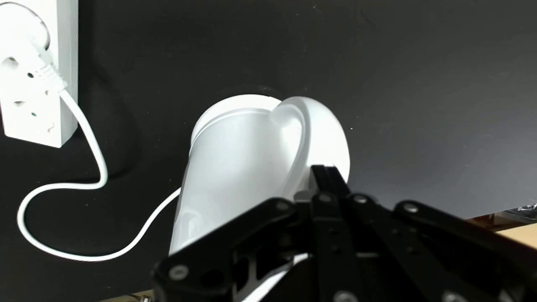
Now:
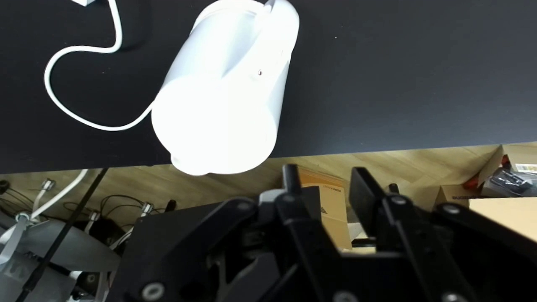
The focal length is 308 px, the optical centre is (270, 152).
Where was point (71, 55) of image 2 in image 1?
[48, 193]
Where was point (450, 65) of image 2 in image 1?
[482, 135]
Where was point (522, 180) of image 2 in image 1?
[534, 204]
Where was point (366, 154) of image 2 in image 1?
hidden
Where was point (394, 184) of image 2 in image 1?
hidden
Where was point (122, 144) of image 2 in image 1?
[116, 273]
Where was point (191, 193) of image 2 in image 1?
hidden
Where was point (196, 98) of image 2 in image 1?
hidden
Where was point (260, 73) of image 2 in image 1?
hidden
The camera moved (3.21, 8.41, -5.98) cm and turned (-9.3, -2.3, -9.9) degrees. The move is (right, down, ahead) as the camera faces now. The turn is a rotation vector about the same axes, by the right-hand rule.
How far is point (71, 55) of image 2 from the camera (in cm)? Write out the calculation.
Match in image 1: (48, 193)
Lens distortion: small
Without the rotation = (48, 193) rotated by (9.3, 2.3, 9.9) degrees = (67, 106)
Parallax in y = 106 − 55 = 51 px
Pixels from centre = 106 − 152 = -46 px
Depth = (focal length × move down − pixels from centre × move ahead) / parallax = (308 × 8.41 − (-46) × (-5.98)) / 51 = (2590.28 − 275.08) / 51 = 2315.2 / 51 = 45.4 cm
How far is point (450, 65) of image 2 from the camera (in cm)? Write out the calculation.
Match in image 1: (482, 135)
Lens distortion: small
Without the rotation = (482, 135) rotated by (9.3, 2.3, 9.9) degrees = (508, 123)
Parallax in x = 508 − 450 = 58 px
Pixels from centre = 508 − 270 = 238 px
Depth = (focal length × move right − pixels from centre × move ahead) / parallax = (308 × 3.21 − 238 × (-5.98)) / 58 = (988.68 − (-1423.24)) / 58 = 2411.92 / 58 = 41.6 cm
